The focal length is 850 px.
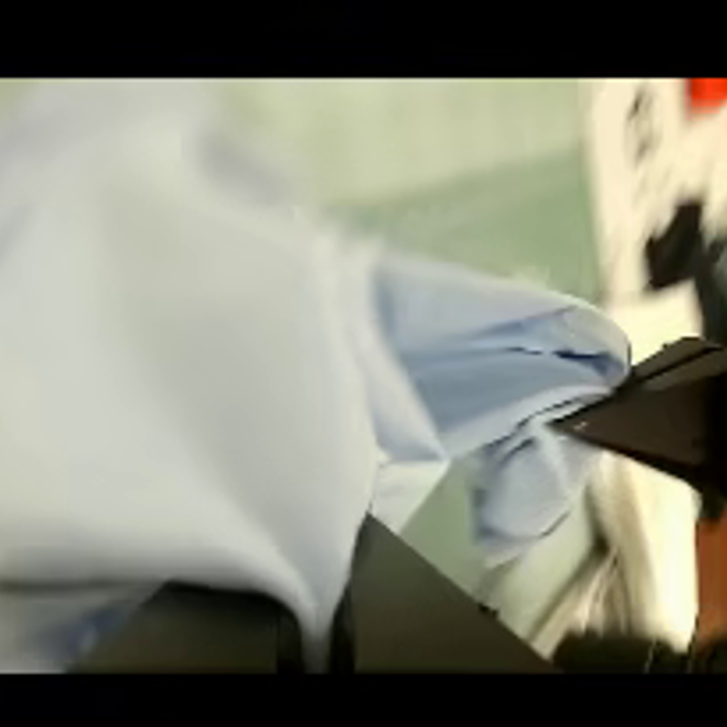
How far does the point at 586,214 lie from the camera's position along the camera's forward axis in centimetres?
82.3

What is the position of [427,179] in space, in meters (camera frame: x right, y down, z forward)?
(0.043, -0.125, 0.584)

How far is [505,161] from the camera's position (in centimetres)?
68.4

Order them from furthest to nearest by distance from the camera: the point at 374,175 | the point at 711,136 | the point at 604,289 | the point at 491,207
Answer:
the point at 711,136 > the point at 604,289 > the point at 491,207 > the point at 374,175

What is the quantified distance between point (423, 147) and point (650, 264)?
1.502 feet

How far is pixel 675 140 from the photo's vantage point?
1.063 m

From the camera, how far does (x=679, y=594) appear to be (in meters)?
0.837

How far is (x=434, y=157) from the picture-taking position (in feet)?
1.946

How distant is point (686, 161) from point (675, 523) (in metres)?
0.485

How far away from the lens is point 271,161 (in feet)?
1.486

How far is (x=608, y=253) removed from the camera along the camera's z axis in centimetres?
86.0

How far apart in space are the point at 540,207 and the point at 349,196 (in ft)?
0.928

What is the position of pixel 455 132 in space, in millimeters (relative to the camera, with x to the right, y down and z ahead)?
(66, -165, 619)

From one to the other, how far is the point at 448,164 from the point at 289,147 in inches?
7.00

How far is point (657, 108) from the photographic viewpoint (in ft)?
3.328

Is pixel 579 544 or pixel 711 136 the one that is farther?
pixel 711 136

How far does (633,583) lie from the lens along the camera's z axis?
0.773m

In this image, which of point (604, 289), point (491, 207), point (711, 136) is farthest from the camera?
point (711, 136)

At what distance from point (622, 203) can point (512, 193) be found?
259 mm

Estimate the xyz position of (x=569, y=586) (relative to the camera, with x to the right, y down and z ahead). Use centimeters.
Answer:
(16.6, 18.1, 69.2)

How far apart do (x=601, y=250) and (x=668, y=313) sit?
11.8cm

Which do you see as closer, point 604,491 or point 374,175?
point 374,175
